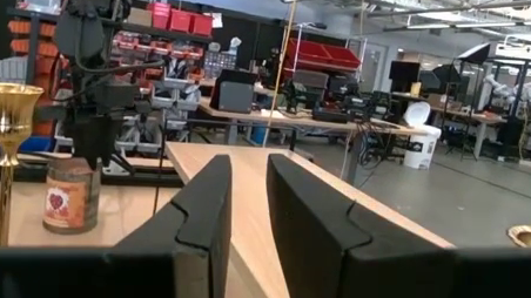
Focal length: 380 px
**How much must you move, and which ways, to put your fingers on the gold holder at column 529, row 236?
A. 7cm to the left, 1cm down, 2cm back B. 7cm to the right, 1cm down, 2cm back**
B

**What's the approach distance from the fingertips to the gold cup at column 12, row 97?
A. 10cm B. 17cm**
A

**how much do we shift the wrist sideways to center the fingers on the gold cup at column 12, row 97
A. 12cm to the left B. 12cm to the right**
A

